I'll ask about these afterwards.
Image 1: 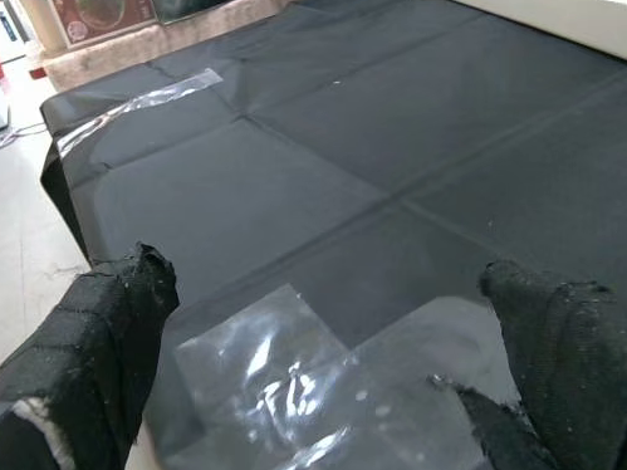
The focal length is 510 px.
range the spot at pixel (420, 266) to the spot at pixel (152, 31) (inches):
36.5
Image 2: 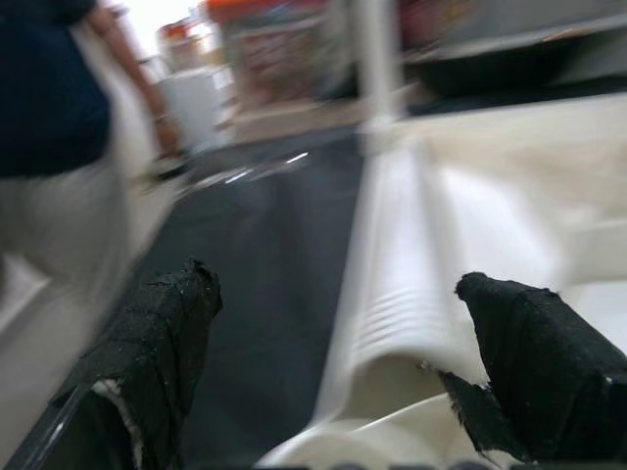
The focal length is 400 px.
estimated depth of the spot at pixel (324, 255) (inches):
10.6
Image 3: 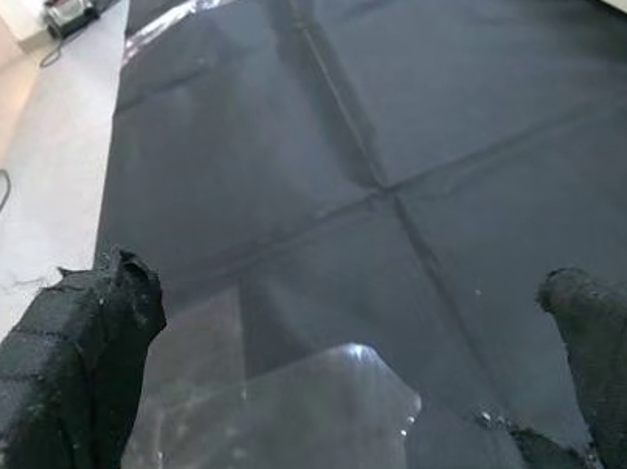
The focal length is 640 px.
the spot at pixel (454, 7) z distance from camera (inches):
14.4
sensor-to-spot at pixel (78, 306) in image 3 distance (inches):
3.2
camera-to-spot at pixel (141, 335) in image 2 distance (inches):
2.6
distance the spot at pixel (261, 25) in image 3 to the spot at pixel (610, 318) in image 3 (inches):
15.8
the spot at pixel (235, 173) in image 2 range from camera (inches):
17.8
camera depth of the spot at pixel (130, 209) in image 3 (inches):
13.2
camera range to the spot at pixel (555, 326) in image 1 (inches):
3.1
